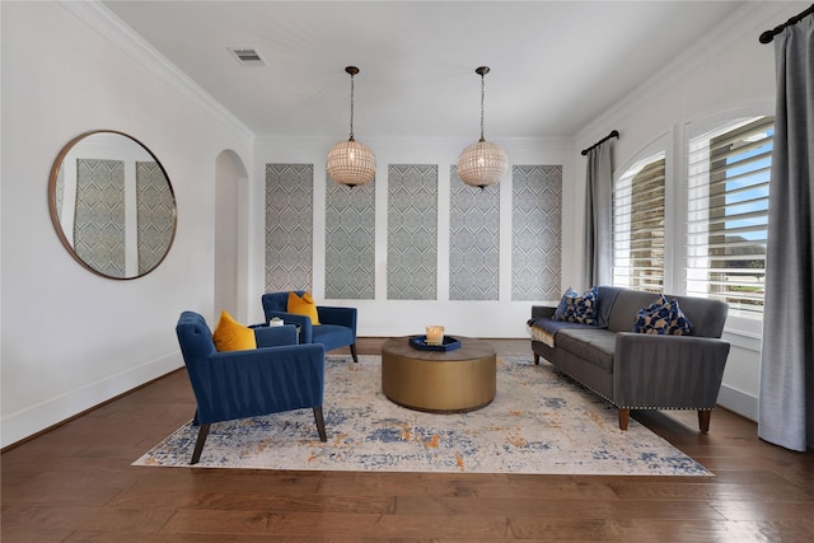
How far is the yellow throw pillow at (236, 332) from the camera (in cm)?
233.8
